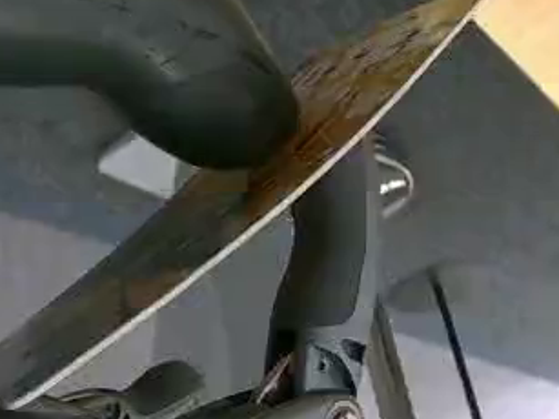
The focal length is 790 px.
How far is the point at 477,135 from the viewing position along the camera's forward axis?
1.638 meters

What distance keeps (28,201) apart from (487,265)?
1.291 m

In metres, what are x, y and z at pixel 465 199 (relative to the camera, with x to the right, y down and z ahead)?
(0.432, -0.021, 1.852)

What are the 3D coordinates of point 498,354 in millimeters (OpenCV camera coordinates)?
(785, 524, 2827)

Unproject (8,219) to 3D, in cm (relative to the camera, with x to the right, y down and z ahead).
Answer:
(-49.6, 1.9, 142.8)

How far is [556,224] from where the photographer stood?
205.2cm

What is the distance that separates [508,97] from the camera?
60.81 inches

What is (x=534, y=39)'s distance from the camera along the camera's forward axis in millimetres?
264

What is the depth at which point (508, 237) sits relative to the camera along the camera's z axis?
205.4 centimetres

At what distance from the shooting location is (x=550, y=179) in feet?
6.036

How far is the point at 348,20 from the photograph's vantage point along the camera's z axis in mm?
1289

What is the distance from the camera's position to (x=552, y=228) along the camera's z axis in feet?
6.758

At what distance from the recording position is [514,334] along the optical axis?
8.819 feet
